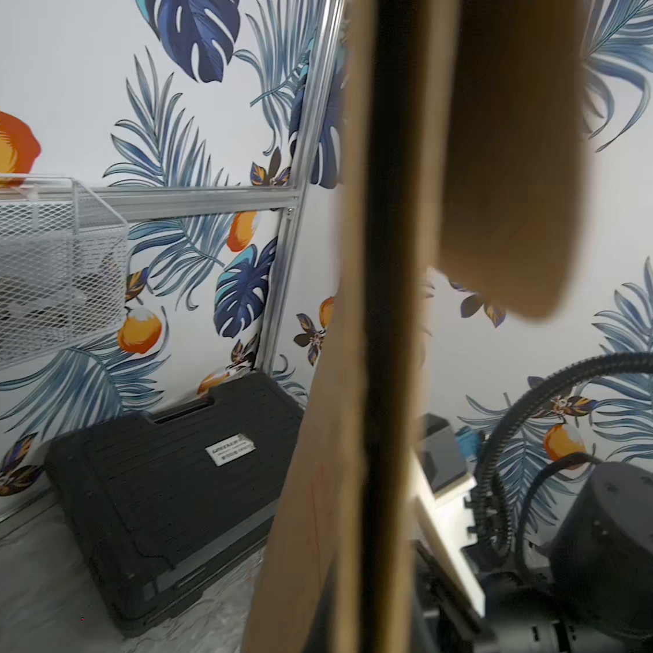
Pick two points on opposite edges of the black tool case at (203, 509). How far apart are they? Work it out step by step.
True size ≈ 25.7 cm
Edge pixels: (161, 412), (230, 568)
Size in pixels = sqrt((230 - 161)^2 + (568 - 412)^2) = 171 px
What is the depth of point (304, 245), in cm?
85.7
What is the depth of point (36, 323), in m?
0.34
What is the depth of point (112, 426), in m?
0.58
